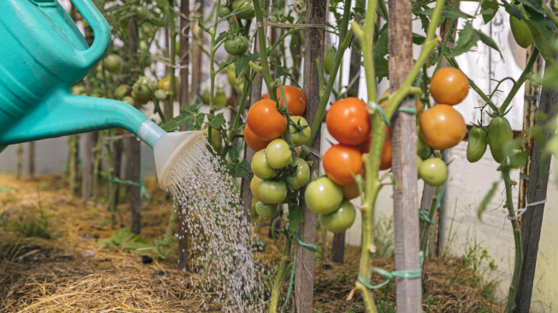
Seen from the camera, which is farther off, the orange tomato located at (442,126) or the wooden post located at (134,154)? The wooden post.
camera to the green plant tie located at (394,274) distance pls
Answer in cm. 79.1 cm.
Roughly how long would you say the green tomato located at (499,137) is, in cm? 6.8 cm.
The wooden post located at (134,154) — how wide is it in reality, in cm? 3.5 cm.
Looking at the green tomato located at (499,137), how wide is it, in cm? 3.7 cm.
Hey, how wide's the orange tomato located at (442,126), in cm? 5.8 cm.
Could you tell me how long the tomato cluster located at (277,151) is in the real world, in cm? 19.2 cm.
